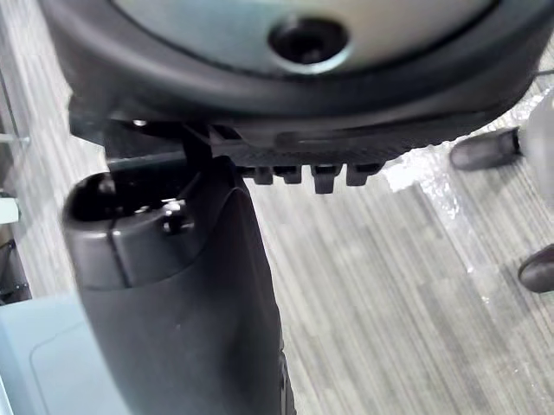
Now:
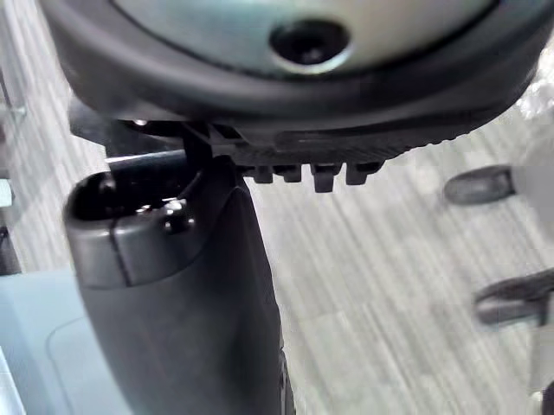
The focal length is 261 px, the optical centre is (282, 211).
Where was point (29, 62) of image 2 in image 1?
[33, 101]
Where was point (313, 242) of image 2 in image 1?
hidden
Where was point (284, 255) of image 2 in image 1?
hidden
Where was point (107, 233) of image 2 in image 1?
on the gripper
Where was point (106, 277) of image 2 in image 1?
on the gripper
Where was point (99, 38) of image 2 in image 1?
on the gripper
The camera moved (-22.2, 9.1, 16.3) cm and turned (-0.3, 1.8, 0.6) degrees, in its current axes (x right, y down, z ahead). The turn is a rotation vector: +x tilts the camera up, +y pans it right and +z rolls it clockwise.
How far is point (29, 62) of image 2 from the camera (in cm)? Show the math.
Same point in image 1: (33, 101)
Lens distortion: too large to triangulate
Depth by eye ≈ 109.9 cm
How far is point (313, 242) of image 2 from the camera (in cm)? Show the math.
Same point in image 1: hidden, so can't triangulate
Depth by eye ≈ 71.2 cm
